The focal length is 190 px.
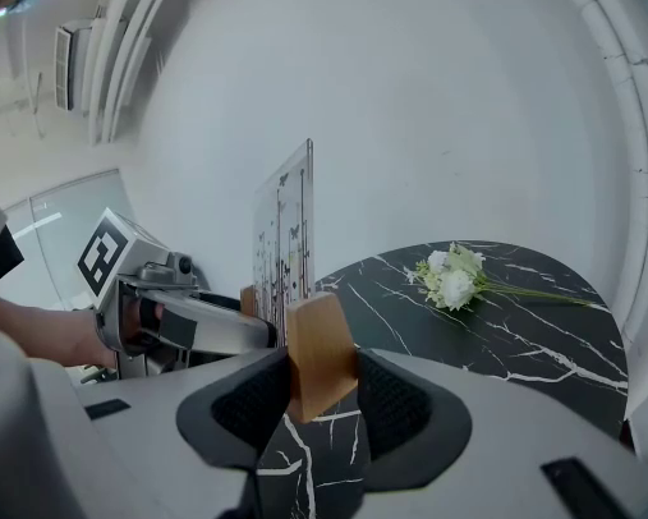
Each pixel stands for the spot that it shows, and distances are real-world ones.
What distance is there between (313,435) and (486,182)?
0.753m

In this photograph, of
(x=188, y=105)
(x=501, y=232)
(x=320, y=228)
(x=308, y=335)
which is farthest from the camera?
(x=188, y=105)

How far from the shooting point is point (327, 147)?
684 mm

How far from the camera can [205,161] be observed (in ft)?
3.498

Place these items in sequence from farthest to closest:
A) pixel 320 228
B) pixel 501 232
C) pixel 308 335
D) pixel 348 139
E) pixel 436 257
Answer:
pixel 320 228 > pixel 348 139 > pixel 501 232 > pixel 436 257 > pixel 308 335

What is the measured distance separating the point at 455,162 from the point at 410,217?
237mm

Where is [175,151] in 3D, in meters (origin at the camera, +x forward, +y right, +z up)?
(1.213, -1.206, 0.876)

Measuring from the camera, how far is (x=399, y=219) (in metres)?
0.667

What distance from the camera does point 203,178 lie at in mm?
1139

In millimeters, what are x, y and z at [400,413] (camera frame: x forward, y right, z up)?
(68, 33, -68)

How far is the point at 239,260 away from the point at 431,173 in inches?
47.80

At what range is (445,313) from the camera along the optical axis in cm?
32.2

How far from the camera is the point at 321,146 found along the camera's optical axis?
27.33 inches

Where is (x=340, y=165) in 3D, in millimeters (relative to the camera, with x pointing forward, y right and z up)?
(690, 63, 359)

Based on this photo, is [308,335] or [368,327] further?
[368,327]

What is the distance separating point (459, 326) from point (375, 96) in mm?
714

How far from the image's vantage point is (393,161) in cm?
59.7

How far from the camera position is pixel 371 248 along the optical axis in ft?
2.504

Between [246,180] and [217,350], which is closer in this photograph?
[217,350]

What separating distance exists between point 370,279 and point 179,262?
0.508m

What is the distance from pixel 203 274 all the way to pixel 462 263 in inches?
77.22

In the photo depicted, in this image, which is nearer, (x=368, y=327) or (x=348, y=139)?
(x=368, y=327)

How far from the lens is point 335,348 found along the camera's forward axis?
103 mm
